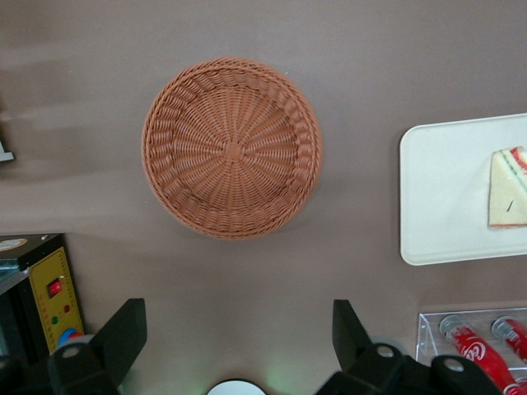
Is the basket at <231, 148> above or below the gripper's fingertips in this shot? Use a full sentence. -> In the shot, the basket at <231, 148> is above the gripper's fingertips.
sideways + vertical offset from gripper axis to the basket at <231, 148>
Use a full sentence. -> In the gripper's frame, pointing the fingers straight at the basket at <231, 148> calls for a shift of 4.5 cm left and 7.8 cm up.
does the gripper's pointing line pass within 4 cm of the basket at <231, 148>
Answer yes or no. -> No
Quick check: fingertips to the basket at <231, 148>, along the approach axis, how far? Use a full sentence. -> In the gripper's forward direction, the gap from the tips to the basket at <231, 148> measures 41.5 cm.
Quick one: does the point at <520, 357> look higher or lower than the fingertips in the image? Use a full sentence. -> In the image, the point at <520, 357> appears lower than the fingertips.
